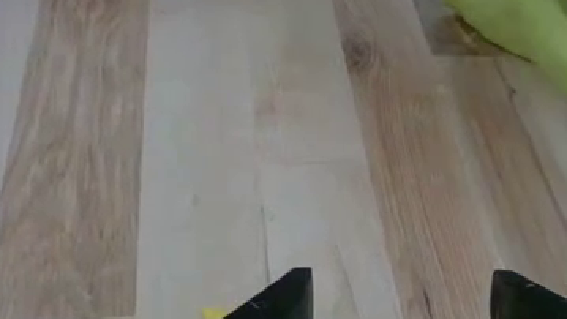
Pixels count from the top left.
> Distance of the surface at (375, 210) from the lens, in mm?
195
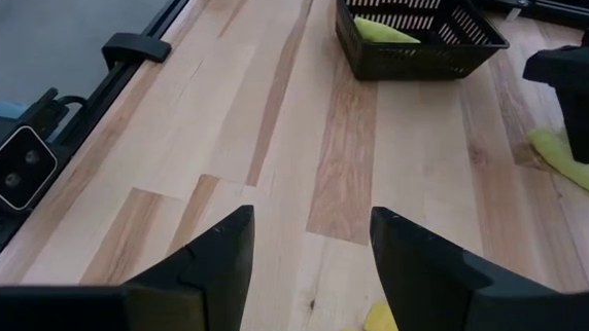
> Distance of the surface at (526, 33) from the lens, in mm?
464
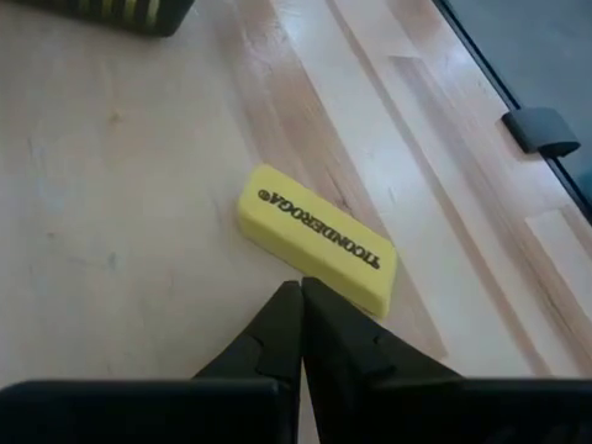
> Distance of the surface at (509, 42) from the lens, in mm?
2294
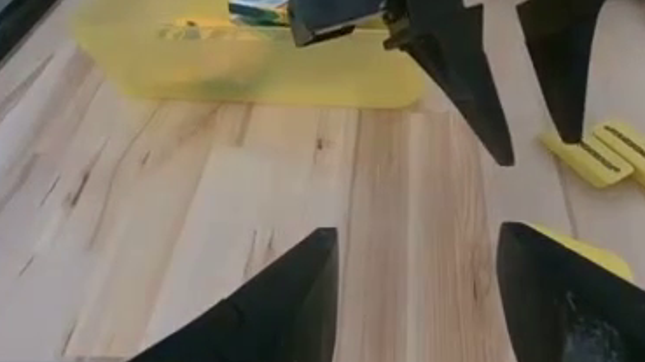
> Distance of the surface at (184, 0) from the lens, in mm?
522
